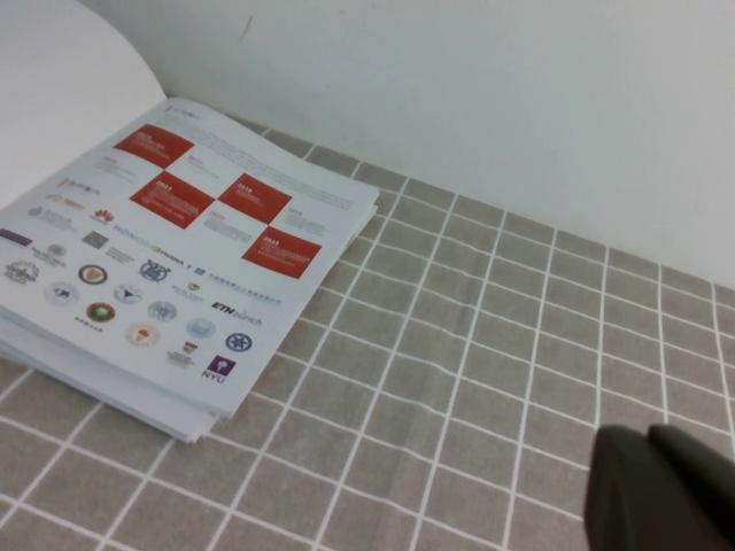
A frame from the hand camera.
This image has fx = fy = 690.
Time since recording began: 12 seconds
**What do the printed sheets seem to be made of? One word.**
Paper

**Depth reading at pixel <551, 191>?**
About 60.8 centimetres.

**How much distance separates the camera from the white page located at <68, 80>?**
About 52.2 centimetres.

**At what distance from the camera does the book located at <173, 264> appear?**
About 46.7 centimetres.

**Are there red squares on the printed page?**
Yes, there are.

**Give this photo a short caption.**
A stack of printed pages with logos lies on a grey checked surface beside a white wall.

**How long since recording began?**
12 seconds

